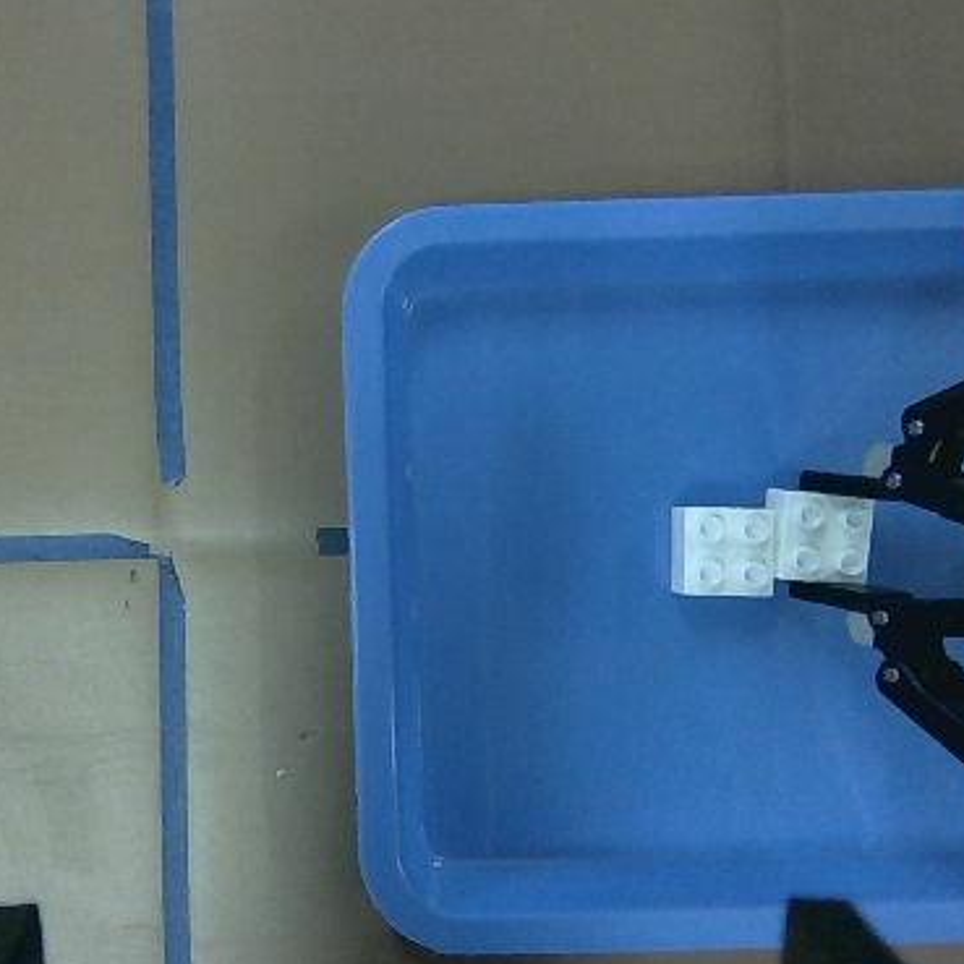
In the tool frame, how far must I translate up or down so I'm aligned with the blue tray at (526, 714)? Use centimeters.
6.4 cm down
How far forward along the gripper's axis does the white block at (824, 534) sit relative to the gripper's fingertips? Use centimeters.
roughly 28.2 cm
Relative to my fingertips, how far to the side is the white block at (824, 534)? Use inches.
6.5 in right
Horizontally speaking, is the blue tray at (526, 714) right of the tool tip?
yes
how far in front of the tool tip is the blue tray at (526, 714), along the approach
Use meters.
roughly 0.293 m
